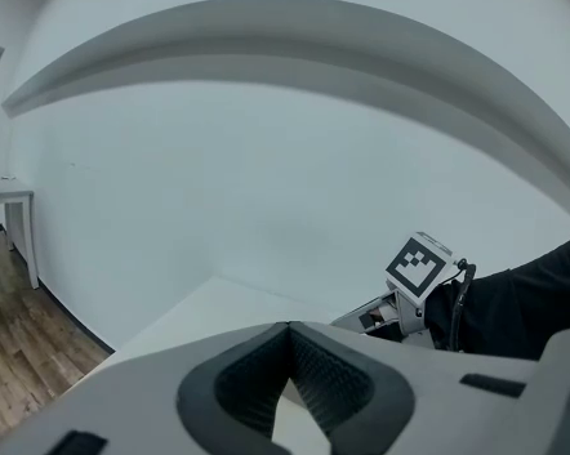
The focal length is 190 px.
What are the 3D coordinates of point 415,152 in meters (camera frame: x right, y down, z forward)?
(0.331, -0.190, 0.420)

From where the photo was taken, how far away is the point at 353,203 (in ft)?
1.520

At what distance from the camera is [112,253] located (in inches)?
24.99

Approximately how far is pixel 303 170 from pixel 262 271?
293mm

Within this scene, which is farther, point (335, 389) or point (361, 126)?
point (361, 126)

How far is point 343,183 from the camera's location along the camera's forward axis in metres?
0.459

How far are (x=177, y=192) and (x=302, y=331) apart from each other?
57.8 centimetres

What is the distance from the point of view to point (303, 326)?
0.324ft

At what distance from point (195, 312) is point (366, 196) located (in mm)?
476

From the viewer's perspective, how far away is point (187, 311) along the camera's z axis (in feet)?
1.211

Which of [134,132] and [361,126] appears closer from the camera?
[361,126]

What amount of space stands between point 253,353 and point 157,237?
64.7 cm

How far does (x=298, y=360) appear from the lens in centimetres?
9.3

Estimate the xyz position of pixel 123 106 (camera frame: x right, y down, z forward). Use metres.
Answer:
(-0.597, -0.447, 0.525)

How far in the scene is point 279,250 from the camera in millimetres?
516

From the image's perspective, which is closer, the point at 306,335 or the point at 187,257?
the point at 306,335

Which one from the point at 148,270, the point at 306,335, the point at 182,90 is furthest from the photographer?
the point at 148,270

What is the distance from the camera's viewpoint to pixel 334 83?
1.393ft

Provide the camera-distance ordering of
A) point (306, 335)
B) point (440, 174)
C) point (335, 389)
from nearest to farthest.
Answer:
point (335, 389)
point (306, 335)
point (440, 174)

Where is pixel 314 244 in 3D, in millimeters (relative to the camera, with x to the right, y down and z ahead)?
(75, 43, 497)

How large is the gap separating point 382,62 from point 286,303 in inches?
27.85

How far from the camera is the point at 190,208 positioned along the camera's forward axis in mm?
539

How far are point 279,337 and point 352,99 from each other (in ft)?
1.748
